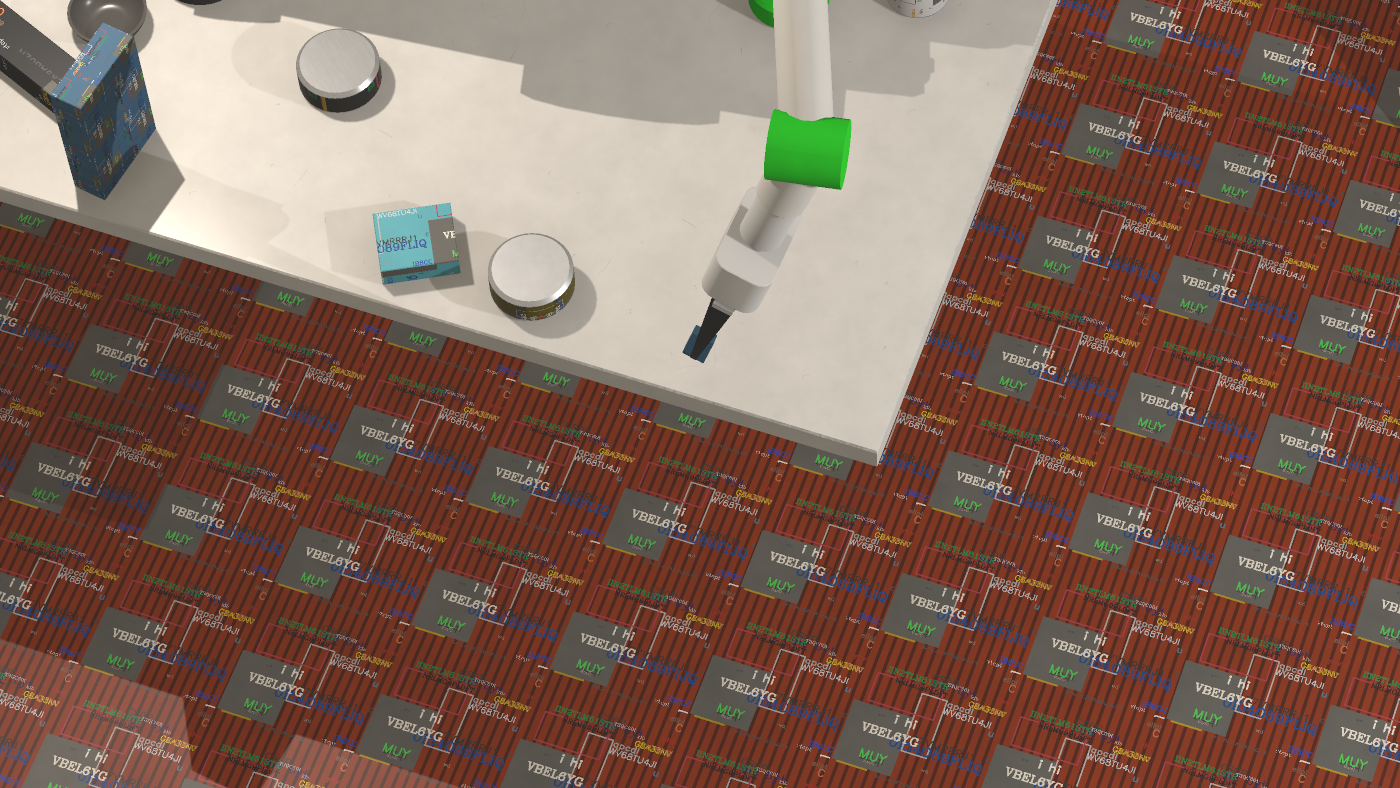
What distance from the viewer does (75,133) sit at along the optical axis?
445.4 cm

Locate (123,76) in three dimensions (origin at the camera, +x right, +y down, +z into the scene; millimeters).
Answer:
(-569, -314, 4462)

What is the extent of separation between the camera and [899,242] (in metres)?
4.50

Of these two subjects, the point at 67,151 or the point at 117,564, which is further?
the point at 117,564

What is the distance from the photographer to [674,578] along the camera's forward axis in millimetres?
5008

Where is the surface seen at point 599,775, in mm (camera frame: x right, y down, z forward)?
(-109, 413, 4893)

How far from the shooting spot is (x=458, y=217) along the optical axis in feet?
14.86

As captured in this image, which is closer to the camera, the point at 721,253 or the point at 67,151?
the point at 721,253

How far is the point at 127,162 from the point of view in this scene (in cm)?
456.0

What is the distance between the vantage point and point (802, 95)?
4046mm

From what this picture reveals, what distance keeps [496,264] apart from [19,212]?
1.00 meters

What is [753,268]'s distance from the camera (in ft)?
13.55

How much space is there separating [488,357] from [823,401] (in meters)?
0.83

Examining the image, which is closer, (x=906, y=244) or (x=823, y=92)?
(x=823, y=92)

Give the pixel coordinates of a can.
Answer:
(531, 276)

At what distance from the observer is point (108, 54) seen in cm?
443.3

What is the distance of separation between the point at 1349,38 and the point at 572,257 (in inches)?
49.44

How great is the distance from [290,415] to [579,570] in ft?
1.27
